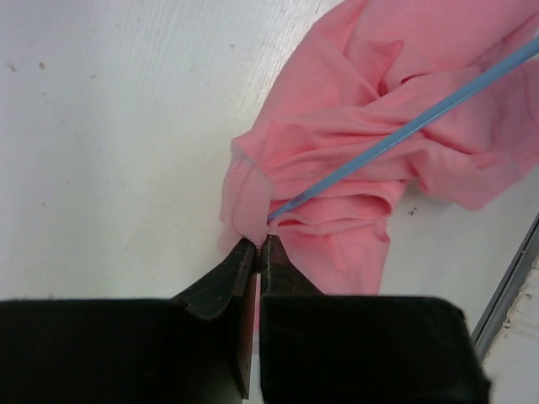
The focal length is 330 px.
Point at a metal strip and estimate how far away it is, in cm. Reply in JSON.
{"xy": [494, 315], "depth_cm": 33.4}
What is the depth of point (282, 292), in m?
0.083
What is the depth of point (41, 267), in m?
0.330
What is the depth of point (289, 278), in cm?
9.4
